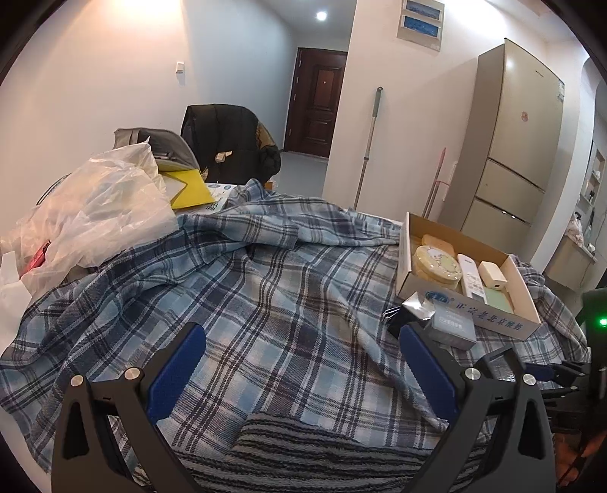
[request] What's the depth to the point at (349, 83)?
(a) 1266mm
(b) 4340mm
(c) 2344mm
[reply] (a) 1266mm
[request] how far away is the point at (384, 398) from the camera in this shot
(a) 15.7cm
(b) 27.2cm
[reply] (a) 15.7cm
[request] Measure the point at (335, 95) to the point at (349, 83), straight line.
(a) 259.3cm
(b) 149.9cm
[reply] (a) 259.3cm
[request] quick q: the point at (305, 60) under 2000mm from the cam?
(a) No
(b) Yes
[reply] (a) No
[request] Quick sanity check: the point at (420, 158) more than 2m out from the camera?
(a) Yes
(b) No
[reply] (b) No
